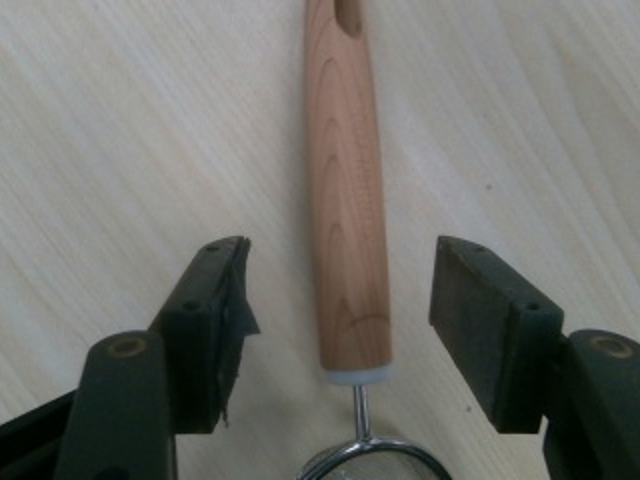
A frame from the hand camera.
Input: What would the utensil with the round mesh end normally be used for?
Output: Straining or sifting food
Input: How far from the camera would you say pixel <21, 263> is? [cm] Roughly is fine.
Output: 13 centimeters.
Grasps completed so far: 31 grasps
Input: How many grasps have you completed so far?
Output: 31 grasps
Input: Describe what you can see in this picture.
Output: A kitchen utensil with a wooden handle and a round metal-rimmed mesh end lies on a pale wood-grain surface between two dark gripper fingers.
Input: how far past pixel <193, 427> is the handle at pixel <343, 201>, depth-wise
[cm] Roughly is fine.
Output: 5 centimeters.
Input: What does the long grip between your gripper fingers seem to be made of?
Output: It seems to be made of wood.
